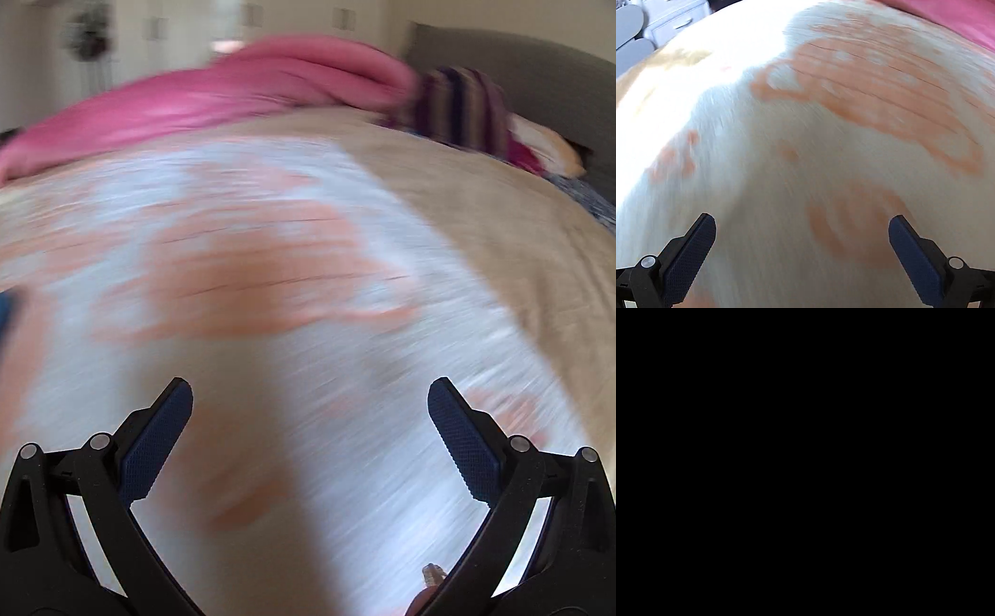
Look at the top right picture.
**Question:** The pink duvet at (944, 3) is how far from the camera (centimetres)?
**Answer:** ~43.2 centimetres

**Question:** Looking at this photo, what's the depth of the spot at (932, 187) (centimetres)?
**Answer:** ~14.0 centimetres

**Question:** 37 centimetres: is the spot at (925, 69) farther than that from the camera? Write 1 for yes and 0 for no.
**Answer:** 0

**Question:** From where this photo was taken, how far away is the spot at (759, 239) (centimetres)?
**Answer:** ~11.6 centimetres

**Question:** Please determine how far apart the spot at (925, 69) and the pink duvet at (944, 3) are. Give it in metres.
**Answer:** ~0.471 metres

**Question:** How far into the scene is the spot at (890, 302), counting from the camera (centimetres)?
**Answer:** ~9.3 centimetres

